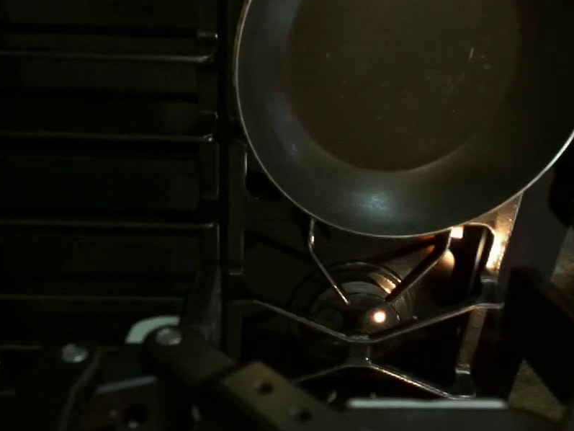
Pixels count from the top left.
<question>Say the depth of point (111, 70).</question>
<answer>35.4 cm</answer>
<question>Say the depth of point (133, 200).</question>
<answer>39.9 cm</answer>
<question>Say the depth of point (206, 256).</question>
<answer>41.2 cm</answer>
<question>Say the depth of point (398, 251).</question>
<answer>43.1 cm</answer>
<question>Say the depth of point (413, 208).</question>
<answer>35.6 cm</answer>
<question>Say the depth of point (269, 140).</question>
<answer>32.1 cm</answer>
